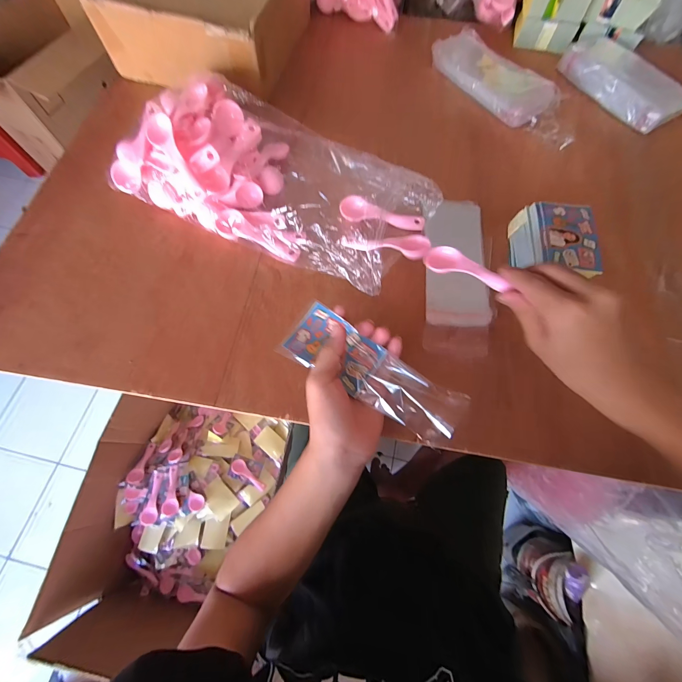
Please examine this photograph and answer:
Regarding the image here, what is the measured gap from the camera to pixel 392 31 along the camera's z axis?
22.67 inches

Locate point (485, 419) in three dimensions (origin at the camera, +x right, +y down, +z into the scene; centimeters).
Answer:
(15.5, 8.4, 32.0)

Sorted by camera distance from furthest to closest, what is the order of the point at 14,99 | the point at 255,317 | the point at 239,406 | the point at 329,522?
the point at 14,99
the point at 255,317
the point at 239,406
the point at 329,522

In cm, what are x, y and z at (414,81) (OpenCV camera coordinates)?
(13.0, -45.6, 52.3)

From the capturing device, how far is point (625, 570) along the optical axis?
14.99 inches

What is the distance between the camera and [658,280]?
387 mm

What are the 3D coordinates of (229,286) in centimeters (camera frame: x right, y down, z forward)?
(-13.8, -6.8, 37.0)

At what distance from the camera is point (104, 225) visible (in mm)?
400

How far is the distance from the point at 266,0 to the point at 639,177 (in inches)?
23.76

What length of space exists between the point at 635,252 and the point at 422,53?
19.59 inches

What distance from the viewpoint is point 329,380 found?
0.251 m

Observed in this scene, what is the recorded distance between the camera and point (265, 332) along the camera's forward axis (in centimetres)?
34.8

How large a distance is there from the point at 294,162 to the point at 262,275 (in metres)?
0.179

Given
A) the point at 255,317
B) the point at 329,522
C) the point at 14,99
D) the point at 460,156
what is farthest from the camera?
the point at 14,99

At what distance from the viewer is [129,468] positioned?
2.618 ft

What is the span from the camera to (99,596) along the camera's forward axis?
76.0 cm

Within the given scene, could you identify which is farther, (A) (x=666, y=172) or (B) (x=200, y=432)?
(B) (x=200, y=432)

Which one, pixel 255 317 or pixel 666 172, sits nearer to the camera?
pixel 255 317

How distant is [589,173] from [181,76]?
0.651 m

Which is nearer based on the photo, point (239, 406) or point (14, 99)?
point (239, 406)

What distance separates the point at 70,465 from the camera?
1231 millimetres

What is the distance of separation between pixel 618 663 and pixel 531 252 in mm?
1030

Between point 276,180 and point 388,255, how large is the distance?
19.4 cm
